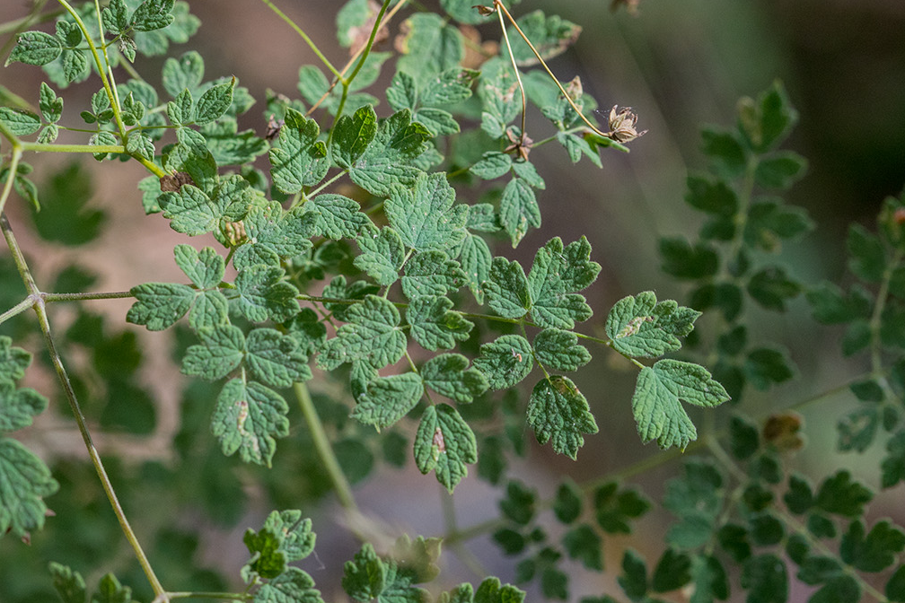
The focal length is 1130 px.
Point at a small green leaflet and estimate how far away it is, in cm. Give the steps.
Position in the image: (668, 399)
Endpoints: (640, 437), (702, 367)
Size in pixels = sqrt((702 - 640)^2 + (437 - 367)^2) = 94 px
Real size ≈ 1.4 cm
Distance from the camera = focal length * real size / size in pixels = 1130 * 1.4 / 94 = 16.8 cm
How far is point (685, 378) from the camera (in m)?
0.166
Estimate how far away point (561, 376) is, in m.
0.164
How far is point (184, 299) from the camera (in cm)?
16.4
